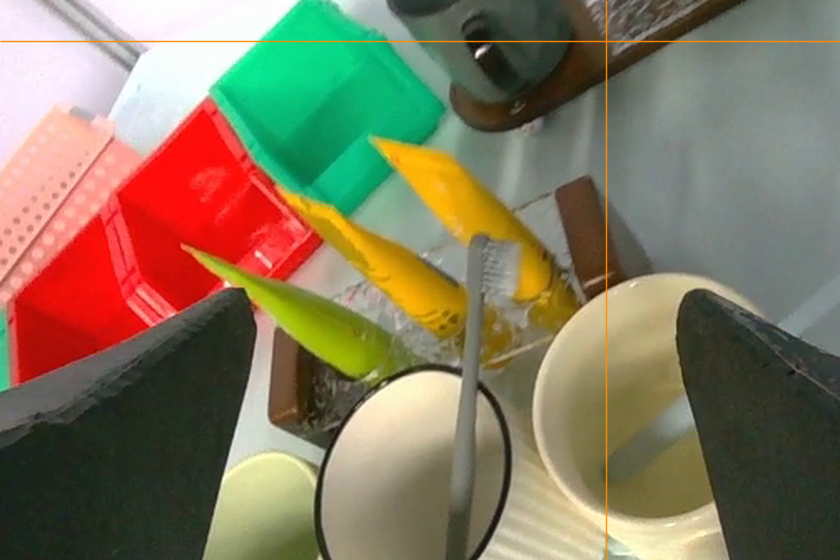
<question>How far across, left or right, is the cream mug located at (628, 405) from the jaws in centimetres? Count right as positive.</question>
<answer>+6.7</answer>
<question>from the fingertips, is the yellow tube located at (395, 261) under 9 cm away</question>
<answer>No</answer>
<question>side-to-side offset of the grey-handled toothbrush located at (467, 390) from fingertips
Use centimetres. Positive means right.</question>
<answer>+0.1</answer>
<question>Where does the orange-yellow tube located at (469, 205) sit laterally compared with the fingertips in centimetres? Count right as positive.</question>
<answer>+0.2</answer>
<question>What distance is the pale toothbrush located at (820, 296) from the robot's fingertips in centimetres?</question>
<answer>11.5</answer>
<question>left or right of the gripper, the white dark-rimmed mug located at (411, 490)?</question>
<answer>left</answer>
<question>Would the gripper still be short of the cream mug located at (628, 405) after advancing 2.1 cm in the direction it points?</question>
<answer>Yes</answer>
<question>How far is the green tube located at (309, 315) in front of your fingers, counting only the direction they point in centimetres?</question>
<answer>9.3</answer>
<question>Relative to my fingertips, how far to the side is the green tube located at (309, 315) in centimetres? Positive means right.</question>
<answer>-7.0</answer>
